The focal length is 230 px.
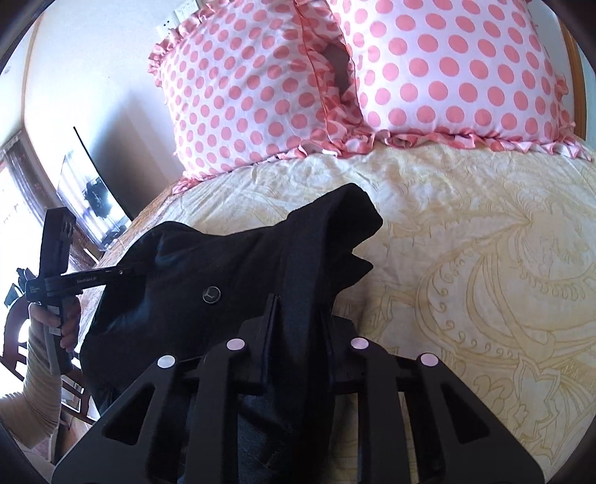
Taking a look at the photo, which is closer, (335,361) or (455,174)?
(335,361)

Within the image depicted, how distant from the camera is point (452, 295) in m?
0.115

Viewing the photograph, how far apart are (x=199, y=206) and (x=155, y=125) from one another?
52.4cm

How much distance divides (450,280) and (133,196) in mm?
1273

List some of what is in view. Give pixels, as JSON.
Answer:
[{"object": "TV", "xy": [89, 190]}, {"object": "button", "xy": [211, 295]}, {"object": "pants", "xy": [231, 276]}]

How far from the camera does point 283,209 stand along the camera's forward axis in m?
0.254

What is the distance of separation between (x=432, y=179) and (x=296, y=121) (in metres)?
0.239

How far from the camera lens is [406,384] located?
0.062m

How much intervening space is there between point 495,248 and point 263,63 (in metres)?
0.410

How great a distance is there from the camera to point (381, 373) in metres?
0.060

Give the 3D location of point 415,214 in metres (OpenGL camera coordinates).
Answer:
(0.098, 0.025, -0.175)

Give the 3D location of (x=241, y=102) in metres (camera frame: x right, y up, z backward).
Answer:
(-0.101, 0.254, -0.352)

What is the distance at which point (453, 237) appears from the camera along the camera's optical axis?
14.3cm

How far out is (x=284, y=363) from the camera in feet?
0.243

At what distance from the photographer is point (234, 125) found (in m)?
0.379

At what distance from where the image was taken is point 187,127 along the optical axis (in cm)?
42.9

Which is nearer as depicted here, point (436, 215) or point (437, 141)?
point (436, 215)

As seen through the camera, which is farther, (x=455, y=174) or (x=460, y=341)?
(x=455, y=174)
